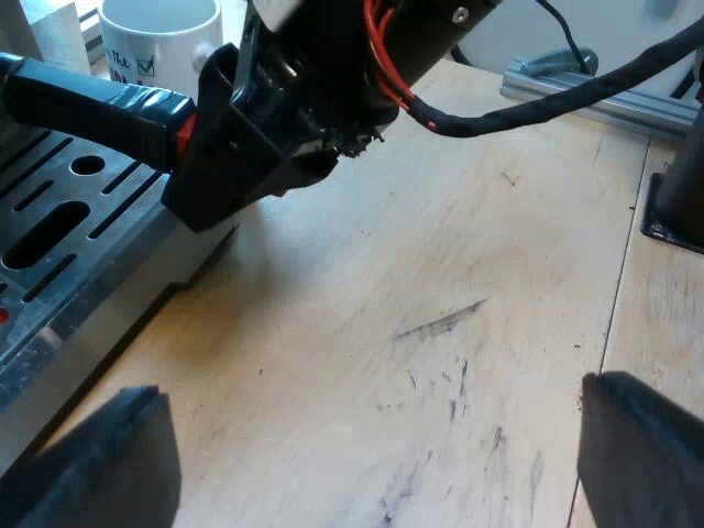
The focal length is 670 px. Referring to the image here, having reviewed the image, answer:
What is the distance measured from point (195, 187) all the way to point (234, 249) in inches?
6.99

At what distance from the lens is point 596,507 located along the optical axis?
0.11 metres

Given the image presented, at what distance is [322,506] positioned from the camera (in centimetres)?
31.9

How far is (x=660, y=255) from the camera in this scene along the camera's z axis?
0.47m

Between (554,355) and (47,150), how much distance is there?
322 mm

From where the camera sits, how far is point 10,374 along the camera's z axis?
0.29m

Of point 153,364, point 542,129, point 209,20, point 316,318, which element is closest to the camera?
point 153,364

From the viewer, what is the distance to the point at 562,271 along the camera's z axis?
44.8cm

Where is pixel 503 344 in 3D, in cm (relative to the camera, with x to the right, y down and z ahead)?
(8.5, 3.8, 39.9)

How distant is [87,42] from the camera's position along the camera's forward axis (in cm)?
56.1

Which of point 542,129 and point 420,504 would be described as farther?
point 542,129

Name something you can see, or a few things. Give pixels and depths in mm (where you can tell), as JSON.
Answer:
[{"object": "bare wooden table", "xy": [440, 286], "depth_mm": 428}, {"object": "handle", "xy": [88, 99], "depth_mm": 257}, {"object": "aluminium rail", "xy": [630, 108], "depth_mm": 565}, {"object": "white printed mug", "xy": [160, 33]}]

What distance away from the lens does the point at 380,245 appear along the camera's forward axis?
1.472 feet

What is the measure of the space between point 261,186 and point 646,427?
172 millimetres

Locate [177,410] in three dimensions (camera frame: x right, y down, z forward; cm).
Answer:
(-9.5, 6.8, 34.7)

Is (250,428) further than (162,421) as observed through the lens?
Yes

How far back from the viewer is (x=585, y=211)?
494 millimetres

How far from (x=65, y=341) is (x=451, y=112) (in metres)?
0.38
